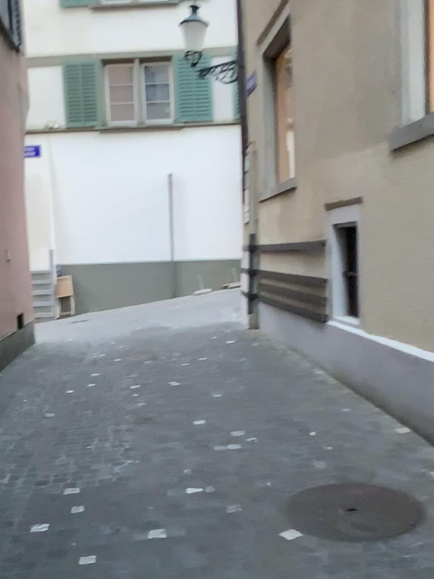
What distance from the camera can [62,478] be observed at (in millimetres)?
4017

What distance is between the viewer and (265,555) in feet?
9.63

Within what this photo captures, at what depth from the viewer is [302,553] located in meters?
2.94

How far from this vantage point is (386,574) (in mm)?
2717

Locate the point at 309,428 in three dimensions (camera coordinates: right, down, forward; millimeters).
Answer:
(662, 997, 4777)

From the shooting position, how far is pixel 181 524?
3.29m

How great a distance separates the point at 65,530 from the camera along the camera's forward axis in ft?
10.8

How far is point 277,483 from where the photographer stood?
375cm

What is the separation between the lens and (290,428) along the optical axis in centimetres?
480

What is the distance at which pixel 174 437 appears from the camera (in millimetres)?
4738

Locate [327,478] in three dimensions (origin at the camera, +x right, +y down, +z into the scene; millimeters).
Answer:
(634, 1080, 3800)
